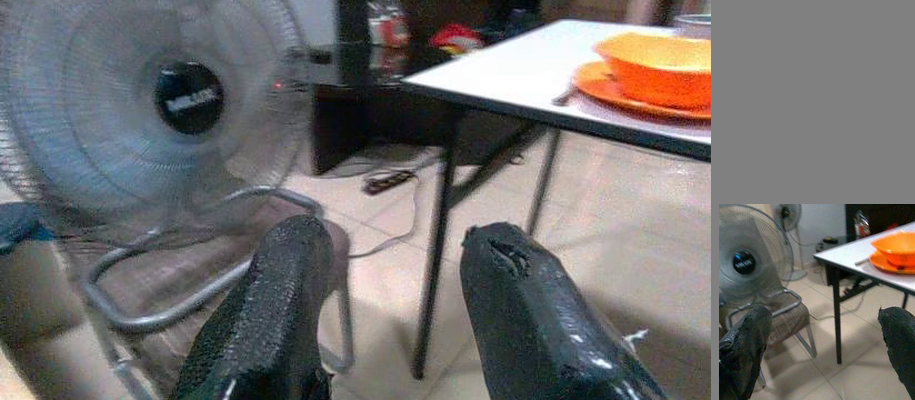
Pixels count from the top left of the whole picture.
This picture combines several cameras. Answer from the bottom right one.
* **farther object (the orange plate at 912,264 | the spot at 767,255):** The spot at 767,255.
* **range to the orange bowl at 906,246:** 46.4 centimetres.
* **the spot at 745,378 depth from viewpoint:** 6.8 centimetres.
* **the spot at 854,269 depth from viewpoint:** 47.3 centimetres.
